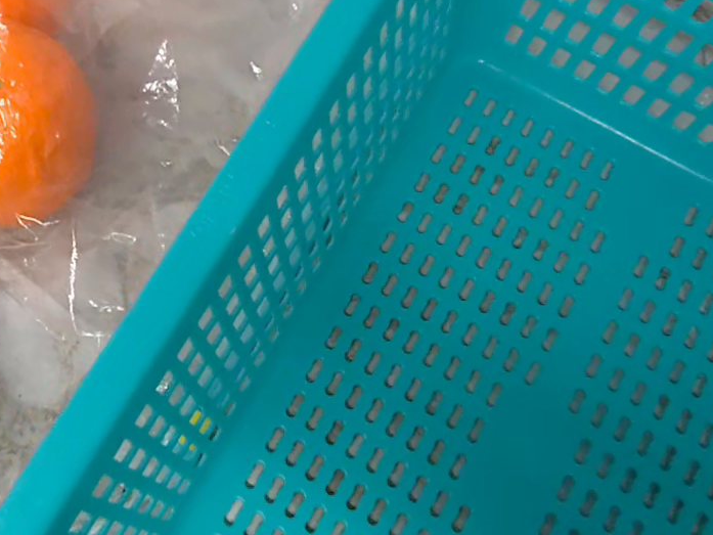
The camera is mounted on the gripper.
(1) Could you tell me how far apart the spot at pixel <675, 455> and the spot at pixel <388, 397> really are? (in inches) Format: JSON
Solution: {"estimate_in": 4.2}
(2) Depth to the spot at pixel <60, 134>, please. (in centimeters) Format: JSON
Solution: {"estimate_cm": 23.8}
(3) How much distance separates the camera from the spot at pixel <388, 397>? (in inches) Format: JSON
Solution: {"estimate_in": 11.2}
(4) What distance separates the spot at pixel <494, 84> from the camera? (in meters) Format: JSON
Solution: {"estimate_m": 0.330}
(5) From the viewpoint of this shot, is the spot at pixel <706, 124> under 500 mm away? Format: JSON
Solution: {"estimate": true}
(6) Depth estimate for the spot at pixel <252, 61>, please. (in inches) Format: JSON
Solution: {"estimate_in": 12.6}
